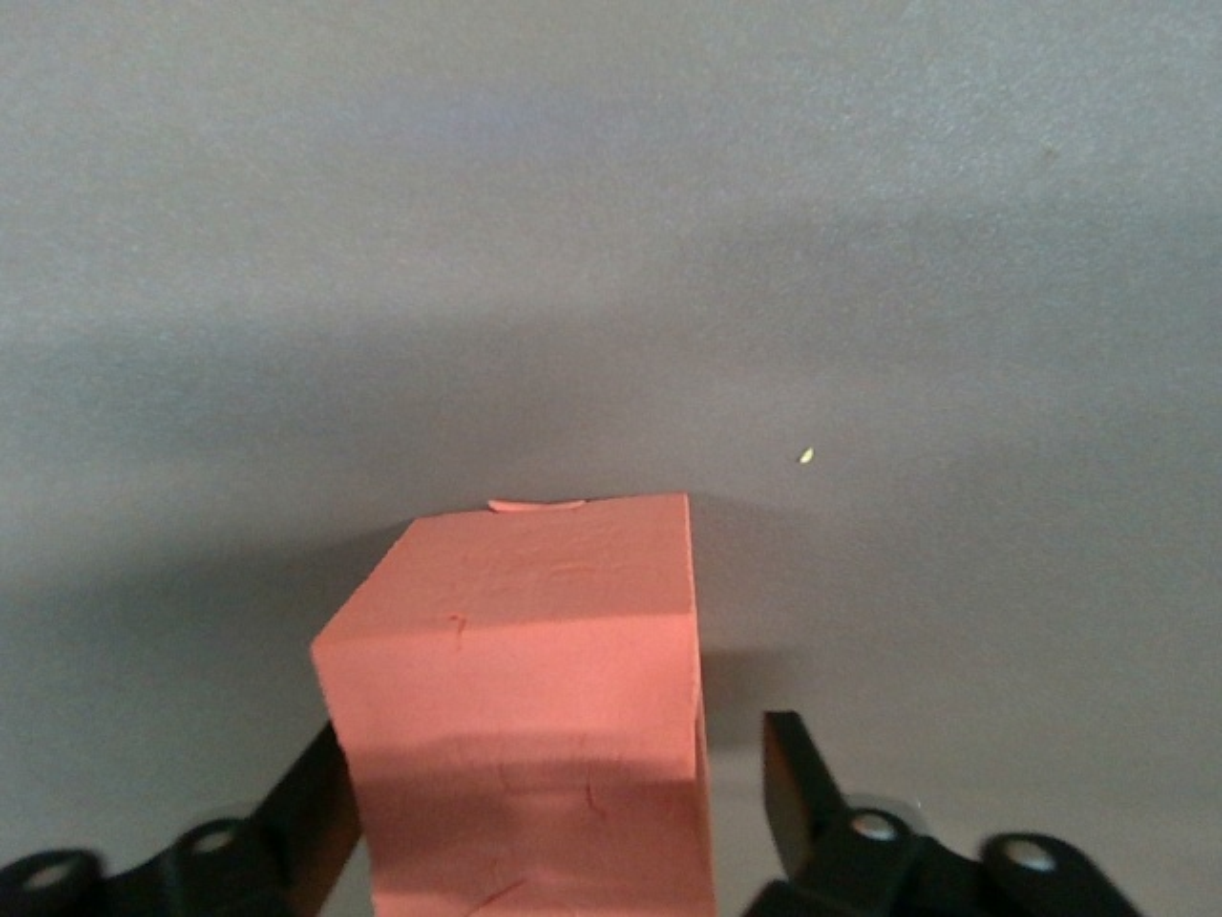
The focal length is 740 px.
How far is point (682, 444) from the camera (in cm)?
16.1
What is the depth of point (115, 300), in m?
0.157
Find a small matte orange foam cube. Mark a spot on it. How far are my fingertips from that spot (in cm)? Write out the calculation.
Where the fingertips would meet: pixel (567, 730), depth ≈ 16.4 cm
Small matte orange foam cube: pixel (510, 663), depth ≈ 11.5 cm
Ahead = object depth - fingertip depth = 11.5 - 16.4 = -4.9 cm
Right of the fingertips ≈ -0.6 cm
Down from the fingertips ≈ -2.8 cm
Total distance = sqrt(ahead^2 + right^2 + down^2) = sqrt((-4.9)^2 + (-0.6)^2 + (-2.8)^2) = 5.7 cm
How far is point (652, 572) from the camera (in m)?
0.127
